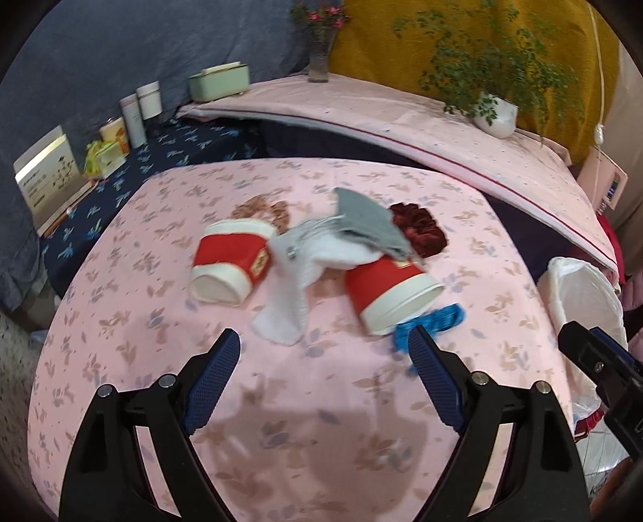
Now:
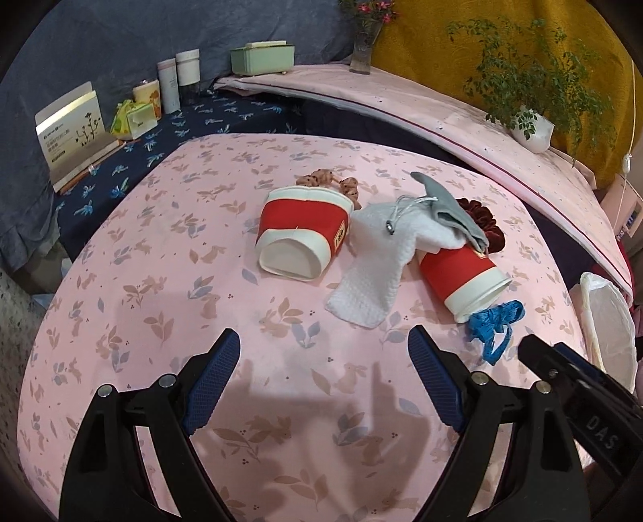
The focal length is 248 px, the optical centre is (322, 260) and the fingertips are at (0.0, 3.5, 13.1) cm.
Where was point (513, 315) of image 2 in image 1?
[448, 322]
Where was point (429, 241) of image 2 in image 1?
[330, 261]
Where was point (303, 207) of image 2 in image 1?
[227, 240]
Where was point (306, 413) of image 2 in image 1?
[236, 421]
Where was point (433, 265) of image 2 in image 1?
[352, 280]
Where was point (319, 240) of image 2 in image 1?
[234, 272]
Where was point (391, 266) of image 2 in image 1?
[293, 289]
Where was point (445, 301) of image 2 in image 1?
[360, 315]
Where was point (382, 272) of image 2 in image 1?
[290, 295]
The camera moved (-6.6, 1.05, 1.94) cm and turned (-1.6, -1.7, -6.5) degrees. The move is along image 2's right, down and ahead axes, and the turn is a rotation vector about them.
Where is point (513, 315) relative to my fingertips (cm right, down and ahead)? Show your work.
Same point in image 1: (448, 322)
Lens distortion: too large to triangulate
Depth by eye ~ 17.7 cm
Right of the camera ~ 18.0 cm
Down from the camera ~ 5.2 cm
From the fingertips = (right, down, depth) - fingertips = (18.0, 5.2, 17.7) - (0.0, 3.5, 13.1) = (18.0, 1.7, 4.6) cm
Would the fingertips close on that exact spot? no
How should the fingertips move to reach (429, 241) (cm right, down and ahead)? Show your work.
Same point in image 1: (330, 261)
Lens distortion: too large to triangulate
Depth by eye ~ 17.2 cm
Right of the camera ~ 7.9 cm
Down from the camera ~ -1.4 cm
From the fingertips = (right, down, depth) - fingertips = (7.9, -1.4, 17.2) - (0.0, 3.5, 13.1) = (7.9, -4.9, 4.1) cm
Would the fingertips close on that exact spot? no
